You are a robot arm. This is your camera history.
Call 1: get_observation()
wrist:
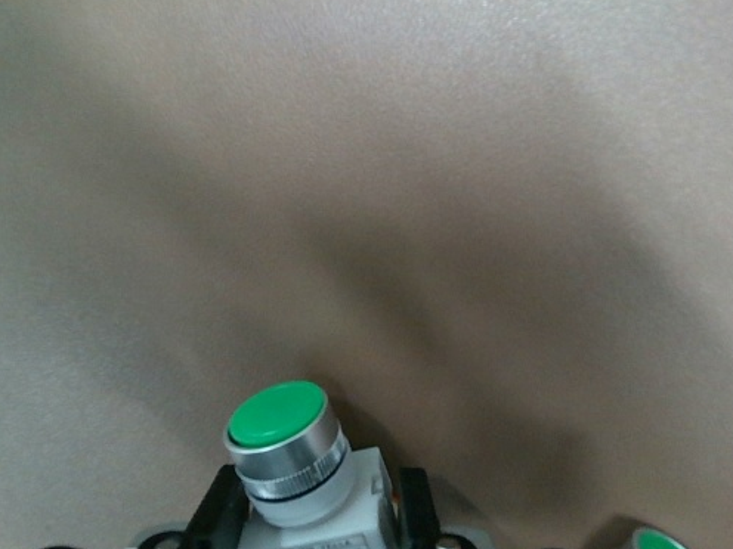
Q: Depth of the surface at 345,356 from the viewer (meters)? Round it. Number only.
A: 0.15
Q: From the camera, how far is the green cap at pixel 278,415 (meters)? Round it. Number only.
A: 0.13
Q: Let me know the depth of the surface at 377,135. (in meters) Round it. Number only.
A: 0.13
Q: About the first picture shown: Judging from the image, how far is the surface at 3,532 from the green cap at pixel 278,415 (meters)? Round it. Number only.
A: 0.14
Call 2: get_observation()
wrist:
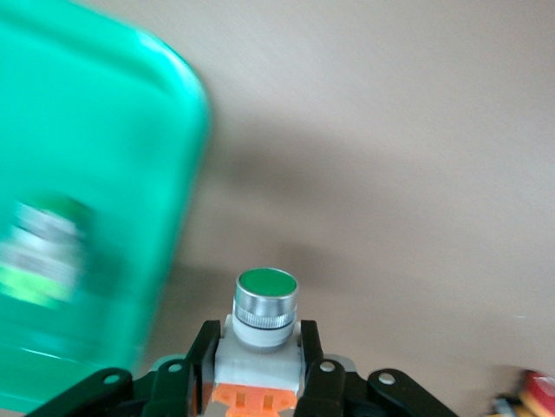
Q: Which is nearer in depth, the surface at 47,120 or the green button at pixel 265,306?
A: green button at pixel 265,306
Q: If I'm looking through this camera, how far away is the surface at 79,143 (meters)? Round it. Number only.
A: 0.21
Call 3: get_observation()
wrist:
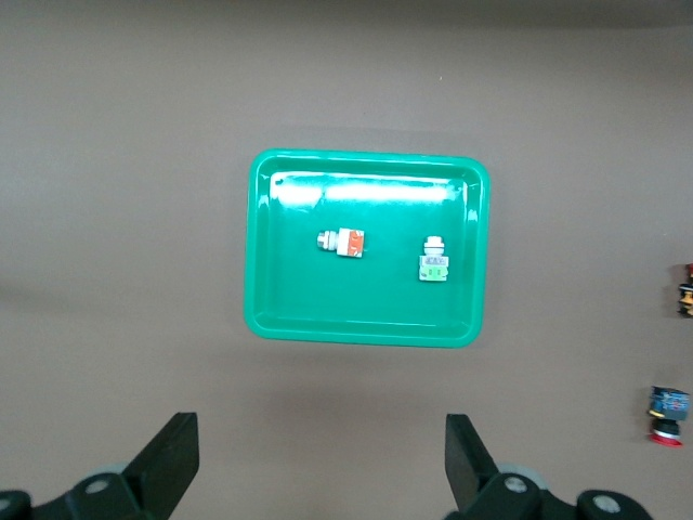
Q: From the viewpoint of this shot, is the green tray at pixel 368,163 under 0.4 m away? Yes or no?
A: no
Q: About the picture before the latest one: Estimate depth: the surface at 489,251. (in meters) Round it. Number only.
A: 0.25
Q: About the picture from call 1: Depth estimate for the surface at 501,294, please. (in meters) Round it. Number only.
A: 0.14
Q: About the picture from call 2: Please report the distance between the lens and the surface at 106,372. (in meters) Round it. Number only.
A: 0.11
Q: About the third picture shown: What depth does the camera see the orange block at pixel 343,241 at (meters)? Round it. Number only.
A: 0.59
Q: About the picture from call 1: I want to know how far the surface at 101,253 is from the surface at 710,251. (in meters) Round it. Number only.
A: 0.15
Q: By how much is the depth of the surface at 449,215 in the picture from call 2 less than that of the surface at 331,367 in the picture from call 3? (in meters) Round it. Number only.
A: 0.38
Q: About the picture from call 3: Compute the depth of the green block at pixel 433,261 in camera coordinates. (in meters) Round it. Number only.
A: 0.58
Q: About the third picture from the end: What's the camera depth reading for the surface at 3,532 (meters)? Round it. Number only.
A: 0.20
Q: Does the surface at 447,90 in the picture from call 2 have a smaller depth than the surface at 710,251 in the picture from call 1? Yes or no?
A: no
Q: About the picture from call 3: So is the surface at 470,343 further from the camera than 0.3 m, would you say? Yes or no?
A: yes
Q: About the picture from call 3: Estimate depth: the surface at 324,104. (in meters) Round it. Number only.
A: 0.60
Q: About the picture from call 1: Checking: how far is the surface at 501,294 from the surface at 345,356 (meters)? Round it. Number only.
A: 0.04
